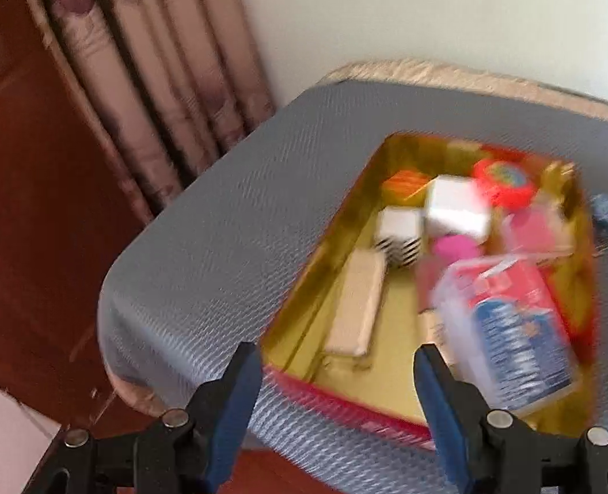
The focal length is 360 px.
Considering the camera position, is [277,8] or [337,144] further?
[277,8]

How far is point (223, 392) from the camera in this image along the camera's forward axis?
0.088 meters

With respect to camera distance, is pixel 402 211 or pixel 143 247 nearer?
pixel 402 211

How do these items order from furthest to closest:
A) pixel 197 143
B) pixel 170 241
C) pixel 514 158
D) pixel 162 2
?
pixel 197 143 > pixel 162 2 > pixel 170 241 > pixel 514 158

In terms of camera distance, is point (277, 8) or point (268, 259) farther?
point (277, 8)

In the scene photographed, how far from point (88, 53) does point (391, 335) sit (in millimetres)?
666

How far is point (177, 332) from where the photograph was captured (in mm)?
284

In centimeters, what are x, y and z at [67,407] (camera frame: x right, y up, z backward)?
(-69.6, -45.2, -77.7)

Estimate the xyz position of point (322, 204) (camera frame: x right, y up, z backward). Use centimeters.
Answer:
(1.8, 4.2, -34.7)

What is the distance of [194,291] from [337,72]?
0.486 metres

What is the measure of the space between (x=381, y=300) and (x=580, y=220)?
0.543 ft

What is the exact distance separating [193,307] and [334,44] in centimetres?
60.7

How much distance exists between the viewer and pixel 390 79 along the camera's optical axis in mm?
534

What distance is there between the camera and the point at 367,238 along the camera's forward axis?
0.280 meters

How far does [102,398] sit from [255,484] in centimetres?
53.4

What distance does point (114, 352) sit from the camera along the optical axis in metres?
0.425

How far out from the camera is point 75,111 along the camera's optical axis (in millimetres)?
603

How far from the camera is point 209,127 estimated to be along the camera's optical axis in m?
0.778

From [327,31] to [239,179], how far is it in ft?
1.438

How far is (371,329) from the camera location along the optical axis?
0.216 m

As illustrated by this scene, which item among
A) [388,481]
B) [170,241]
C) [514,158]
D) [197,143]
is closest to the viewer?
[388,481]

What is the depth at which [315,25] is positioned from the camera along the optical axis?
0.633m

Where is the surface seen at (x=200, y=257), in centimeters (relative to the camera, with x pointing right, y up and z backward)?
(-10.2, -1.0, -33.8)
